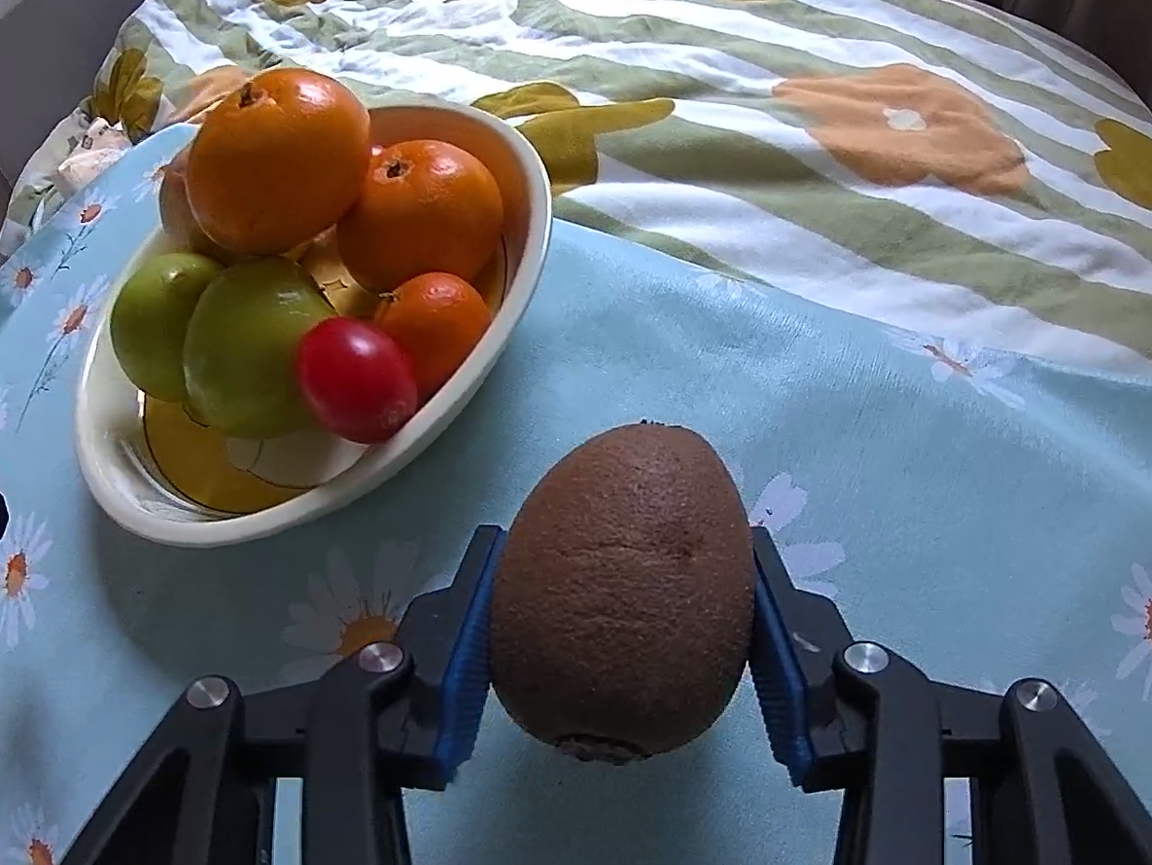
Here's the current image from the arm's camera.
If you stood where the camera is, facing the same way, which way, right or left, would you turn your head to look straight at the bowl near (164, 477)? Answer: Left
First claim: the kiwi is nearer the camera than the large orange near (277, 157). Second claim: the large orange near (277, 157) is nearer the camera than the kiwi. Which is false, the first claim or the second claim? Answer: The second claim
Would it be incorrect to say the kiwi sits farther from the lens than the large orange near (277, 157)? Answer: Yes
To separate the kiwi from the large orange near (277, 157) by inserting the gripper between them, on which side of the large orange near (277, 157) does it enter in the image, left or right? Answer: Right
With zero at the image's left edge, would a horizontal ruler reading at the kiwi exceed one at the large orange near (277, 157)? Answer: Yes
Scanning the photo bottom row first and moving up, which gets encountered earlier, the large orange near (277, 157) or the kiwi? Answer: The kiwi
